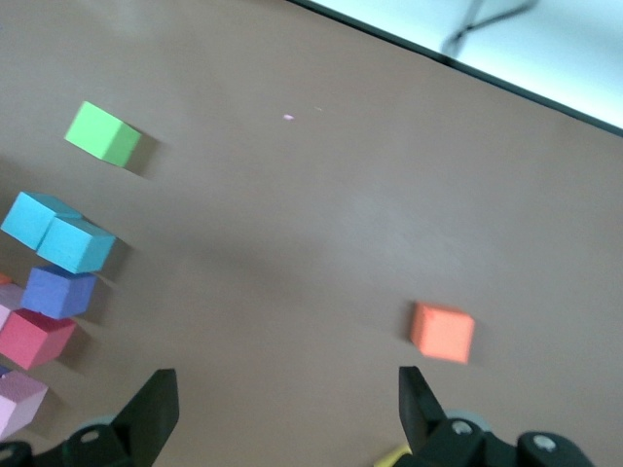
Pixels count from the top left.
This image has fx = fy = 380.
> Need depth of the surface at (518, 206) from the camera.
Looks like 0.547 m.
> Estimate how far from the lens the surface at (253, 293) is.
It's about 0.564 m away.
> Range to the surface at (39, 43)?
Maybe 0.581 m.
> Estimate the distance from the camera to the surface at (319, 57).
It's roughly 0.561 m from the lens.
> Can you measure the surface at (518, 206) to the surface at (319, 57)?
I'd say 0.367 m.
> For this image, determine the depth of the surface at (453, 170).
The surface at (453, 170) sits about 0.552 m away.
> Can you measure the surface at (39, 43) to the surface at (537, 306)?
That's roughly 0.855 m.
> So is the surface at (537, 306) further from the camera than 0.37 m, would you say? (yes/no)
yes
